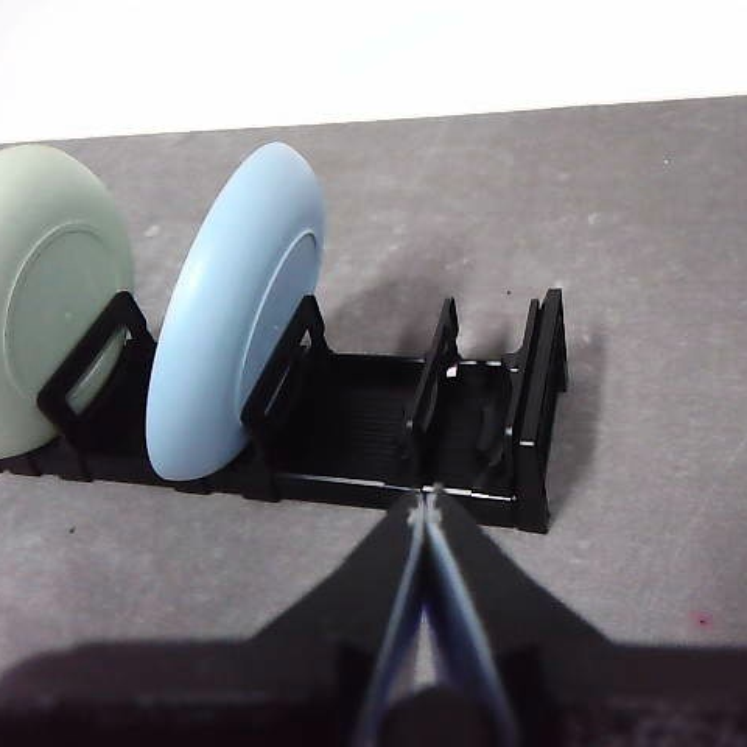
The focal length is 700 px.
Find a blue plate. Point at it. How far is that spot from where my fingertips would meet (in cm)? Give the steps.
Where the fingertips would meet: pixel (425, 506), depth ≈ 13.4 cm
Blue plate: pixel (252, 263), depth ≈ 33.2 cm
Forward = object depth - fingertip depth = 33.2 - 13.4 = 19.8 cm
Right of the fingertips ≈ -8.2 cm
Down from the fingertips ≈ -7.7 cm
Distance = sqrt(forward^2 + right^2 + down^2) = sqrt(19.8^2 + (-8.2)^2 + (-7.7)^2) = 22.8 cm
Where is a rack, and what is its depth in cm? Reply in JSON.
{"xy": [349, 428], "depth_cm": 46.1}
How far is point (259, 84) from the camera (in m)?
0.796
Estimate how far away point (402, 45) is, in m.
0.732
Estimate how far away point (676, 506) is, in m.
0.390
